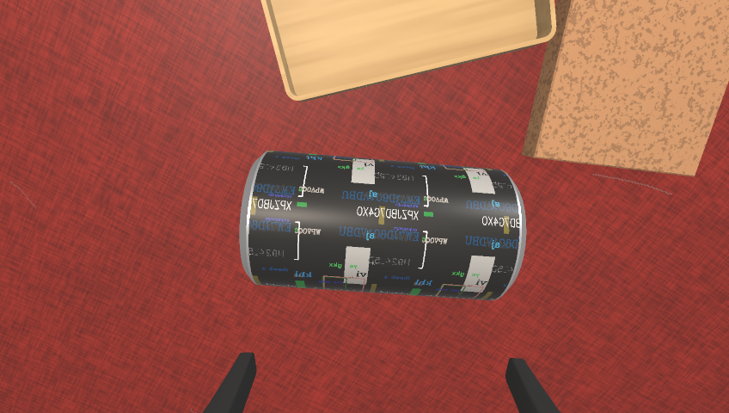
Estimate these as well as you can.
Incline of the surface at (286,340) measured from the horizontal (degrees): 0°
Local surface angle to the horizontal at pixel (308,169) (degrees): 59°
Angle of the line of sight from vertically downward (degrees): 15°
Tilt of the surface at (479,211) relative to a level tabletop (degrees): 35°
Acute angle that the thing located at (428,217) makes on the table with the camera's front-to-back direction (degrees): 81°
